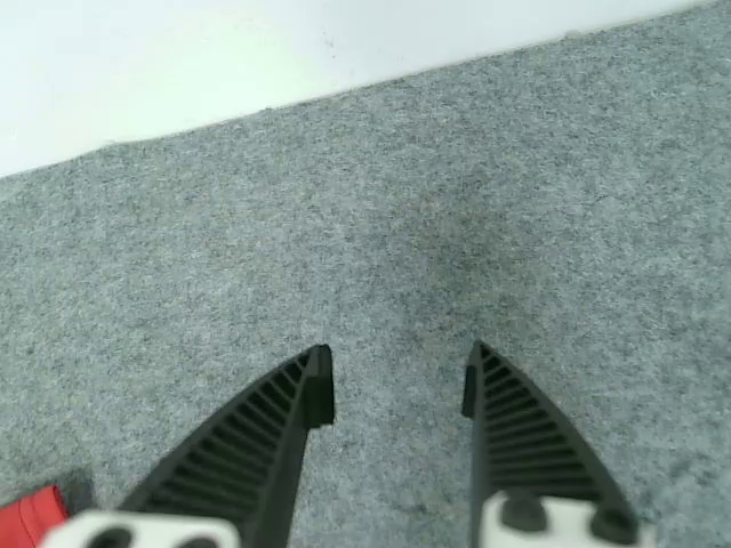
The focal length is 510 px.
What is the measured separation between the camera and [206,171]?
335mm

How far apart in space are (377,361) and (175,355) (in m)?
0.117

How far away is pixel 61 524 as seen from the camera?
0.255m

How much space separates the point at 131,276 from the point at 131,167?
0.077 m

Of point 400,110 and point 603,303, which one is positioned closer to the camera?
point 603,303

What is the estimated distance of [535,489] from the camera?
0.083m

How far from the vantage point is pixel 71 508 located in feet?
0.901

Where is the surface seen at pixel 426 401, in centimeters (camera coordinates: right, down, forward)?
(3.4, 6.8, 28.0)

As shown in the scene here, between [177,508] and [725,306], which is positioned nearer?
[177,508]

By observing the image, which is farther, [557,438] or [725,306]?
[725,306]

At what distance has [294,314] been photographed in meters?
0.301

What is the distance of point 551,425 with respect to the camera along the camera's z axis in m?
0.097

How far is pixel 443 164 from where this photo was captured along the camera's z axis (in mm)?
325

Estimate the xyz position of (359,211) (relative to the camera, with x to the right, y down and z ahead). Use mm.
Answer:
(-2, -40, 319)

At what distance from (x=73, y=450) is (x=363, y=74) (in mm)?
285

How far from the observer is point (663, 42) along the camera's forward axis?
1.117ft

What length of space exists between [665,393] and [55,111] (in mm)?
382

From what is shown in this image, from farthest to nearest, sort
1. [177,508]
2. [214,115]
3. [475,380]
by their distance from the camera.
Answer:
1. [214,115]
2. [475,380]
3. [177,508]

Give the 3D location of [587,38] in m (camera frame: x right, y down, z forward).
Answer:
(0.150, -0.159, 0.346)

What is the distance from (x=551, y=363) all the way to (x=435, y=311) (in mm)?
68

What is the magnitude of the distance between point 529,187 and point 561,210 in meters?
0.023

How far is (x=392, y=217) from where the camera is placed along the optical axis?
31.6cm

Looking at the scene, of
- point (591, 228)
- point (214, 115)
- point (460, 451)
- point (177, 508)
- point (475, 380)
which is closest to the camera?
point (177, 508)
